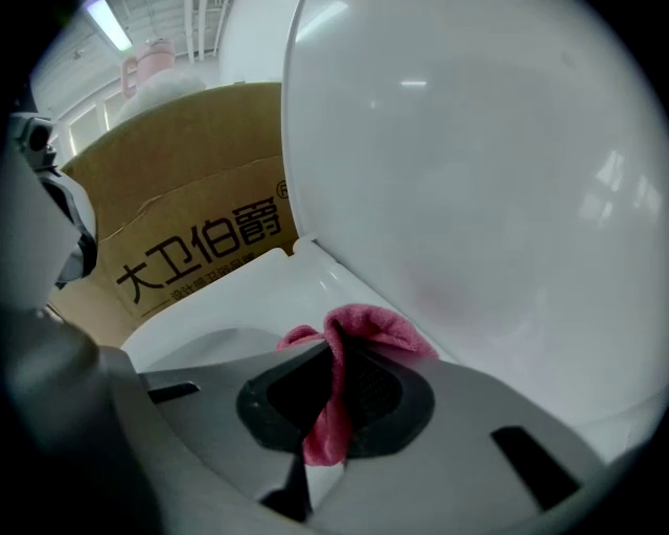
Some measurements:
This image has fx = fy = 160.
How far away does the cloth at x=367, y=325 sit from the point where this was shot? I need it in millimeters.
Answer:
100
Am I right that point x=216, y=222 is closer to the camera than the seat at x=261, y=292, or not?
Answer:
nope
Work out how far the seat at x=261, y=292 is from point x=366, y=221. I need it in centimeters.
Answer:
14.1
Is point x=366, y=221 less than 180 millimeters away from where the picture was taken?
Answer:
yep
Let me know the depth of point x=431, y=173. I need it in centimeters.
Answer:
6.8
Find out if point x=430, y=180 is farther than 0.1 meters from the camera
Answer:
nope
